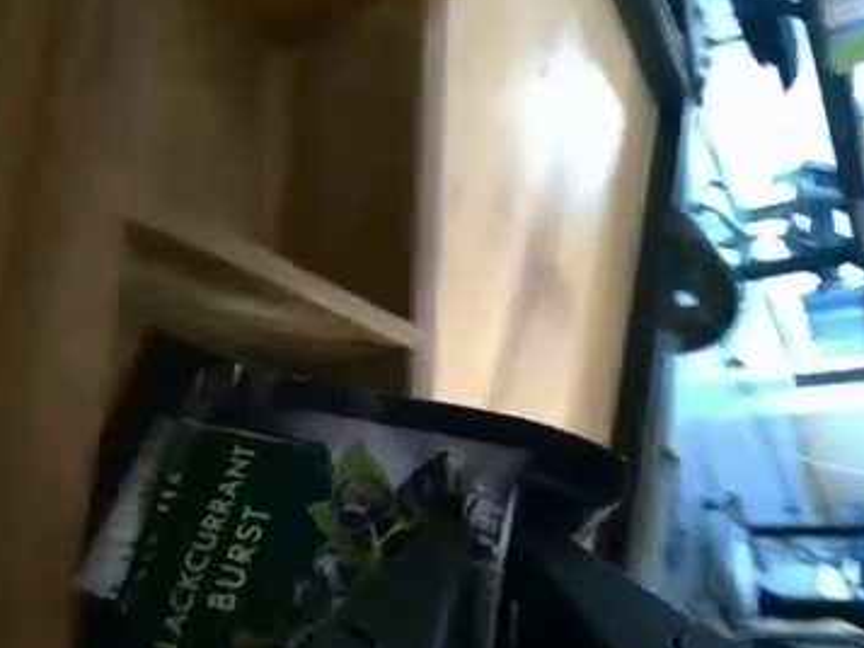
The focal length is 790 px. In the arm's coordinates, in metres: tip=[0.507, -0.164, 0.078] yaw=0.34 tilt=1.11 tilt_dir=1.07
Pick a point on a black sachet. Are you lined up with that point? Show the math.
Black sachet: at (240, 574)
Going straight down, the gripper lands at: (351, 561)
Error right in the picture ≈ -0.010 m
Error up in the picture ≈ -0.002 m
Picture right, in the arm's axes = (cos(yaw), sin(yaw)) = (cos(0.34), sin(0.34)) = (0.943, 0.333)
Picture up, in the arm's axes = (-sin(yaw), cos(yaw)) = (-0.333, 0.943)
Move = error right · picture right + error up · picture up = -0.010 · (0.943, 0.333) + (-0.002) · (-0.333, 0.943) = (-0.009, -0.005) m
New position = tip + move = (0.507, -0.164) + (-0.009, -0.005) = (0.498, -0.169) m
Length of the move = √((-0.009)² + (-0.005)²) = 0.010 m
Lined up (within 0.02 m)? 0.010 < 0.02, so yes
